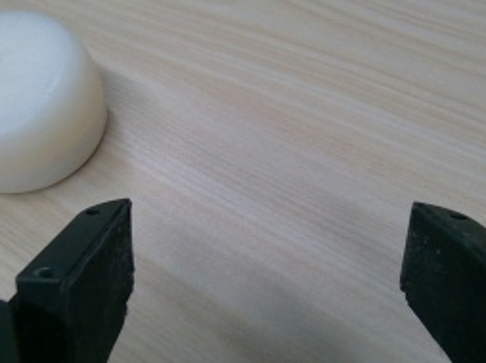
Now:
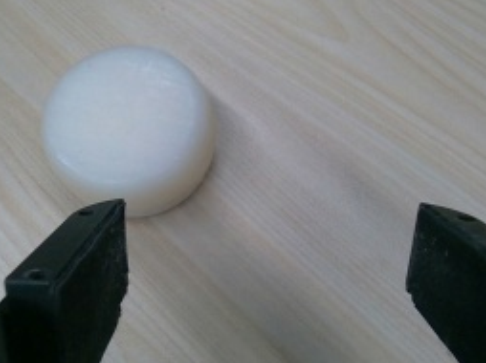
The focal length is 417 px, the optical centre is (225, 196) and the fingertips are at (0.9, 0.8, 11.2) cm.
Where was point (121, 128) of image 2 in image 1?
out of view
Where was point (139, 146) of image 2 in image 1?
[6, 95]
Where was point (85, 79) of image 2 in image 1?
out of view
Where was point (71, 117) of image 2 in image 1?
out of view
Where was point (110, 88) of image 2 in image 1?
out of view
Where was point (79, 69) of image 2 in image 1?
out of view
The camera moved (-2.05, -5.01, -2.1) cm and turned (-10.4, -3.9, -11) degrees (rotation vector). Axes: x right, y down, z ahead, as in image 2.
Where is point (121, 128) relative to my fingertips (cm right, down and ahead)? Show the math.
In image 1: out of view, so can't triangulate
Depth by eye ≈ 15.2 cm
Right of the camera = (x - centre x) × depth / focal length = (121 - 225) × 15.2 / 417 = -3.8 cm
Down from the camera = (y - centre y) × depth / focal length = (128 - 196) × 15.2 / 417 = -2.5 cm
Offset = (right, down, depth) - fingertips = (-3.8, -2.5, 15.2) - (0.9, 0.8, 11.2) = (-4.7, -3.3, 4.0) cm
Between the fingers? no
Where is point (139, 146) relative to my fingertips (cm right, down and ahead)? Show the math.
In image 1: (6, 95)
Lens distortion: small
Corrected for the turn = (6, 95) rotated by (10.4, 3.9, 11) degrees = (58, -25)
Parallax in y = -25 - 146 = -171 px
Pixels from centre = -25 - 196 = -221 px
Depth = (focal length × move down - pixels from centre × move ahead) / parallax = (417 × (-5.01) - (-221) × (-2.1)) / (-171) = (-2089.17 - 464.1) / (-171) = -2553.27 / (-171) = 14.9 cm
Right of the camera = (x - centre x) × depth / focal length = (139 - 225) × 14.9 / 417 = -3.1 cm
Down from the camera = (y - centre y) × depth / focal length = (146 - 196) × 14.9 / 417 = -1.8 cm
Offset = (right, down, depth) - fingertips = (-3.1, -1.8, 14.9) - (0.9, 0.8, 11.2) = (-4.0, -2.6, 3.7) cm
Between the fingers? no
